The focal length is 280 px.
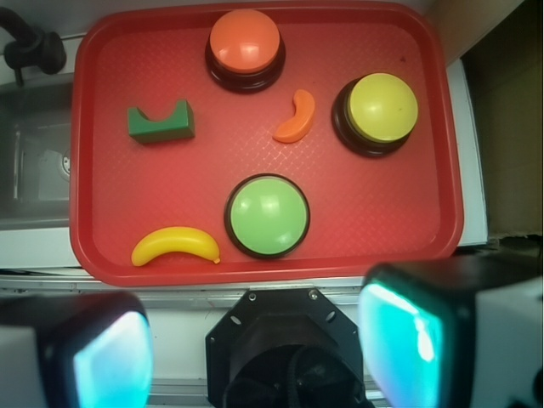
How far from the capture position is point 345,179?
11.51 inches

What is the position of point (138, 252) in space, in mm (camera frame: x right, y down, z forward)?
(-117, 44, 270)

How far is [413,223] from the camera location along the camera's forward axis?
11.50 inches

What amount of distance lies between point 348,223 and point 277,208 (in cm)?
8.3

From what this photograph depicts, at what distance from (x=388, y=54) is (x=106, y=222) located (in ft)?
1.171

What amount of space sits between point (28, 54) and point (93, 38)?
0.239 feet

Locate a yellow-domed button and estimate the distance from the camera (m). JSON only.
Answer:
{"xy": [382, 110], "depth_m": 0.265}

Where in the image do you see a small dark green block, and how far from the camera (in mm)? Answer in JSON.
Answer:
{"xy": [160, 122], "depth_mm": 266}

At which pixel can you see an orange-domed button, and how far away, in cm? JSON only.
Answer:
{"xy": [246, 44], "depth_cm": 26.5}

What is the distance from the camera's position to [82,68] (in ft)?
0.951

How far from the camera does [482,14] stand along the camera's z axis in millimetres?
231

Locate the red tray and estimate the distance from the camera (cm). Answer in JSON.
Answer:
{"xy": [399, 169], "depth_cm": 29.5}

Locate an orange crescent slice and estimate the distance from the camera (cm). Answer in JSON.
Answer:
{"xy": [296, 116], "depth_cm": 28.7}

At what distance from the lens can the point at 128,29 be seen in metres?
0.300

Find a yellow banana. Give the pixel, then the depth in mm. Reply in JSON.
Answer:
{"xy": [174, 246], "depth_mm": 266}

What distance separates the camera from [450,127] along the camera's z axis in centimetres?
28.6

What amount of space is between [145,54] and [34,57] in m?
0.124

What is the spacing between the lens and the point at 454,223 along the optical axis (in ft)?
0.929

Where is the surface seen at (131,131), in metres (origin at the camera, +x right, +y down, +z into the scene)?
(-0.123, -0.074, 0.267)

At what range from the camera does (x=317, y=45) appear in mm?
302
